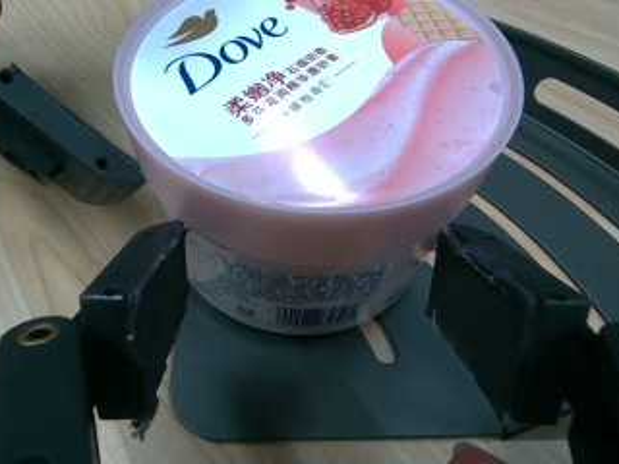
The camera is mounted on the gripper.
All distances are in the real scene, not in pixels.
The distance from the spot at 171,281 to the spot at 51,246 is 4.0 inches.
For the spot at 51,246 versus the spot at 24,68, the deeper object is the spot at 24,68.
The spot at 130,416 is at a depth of 2.6 inches.
Taking depth into account, the spot at 151,366 and the spot at 130,416 are 0.3 inches apart.
In this image, the depth of the spot at 171,281 is roughly 3.1 inches.
Comparing the spot at 142,99 with the spot at 455,55, the nearer to the camera is the spot at 142,99.
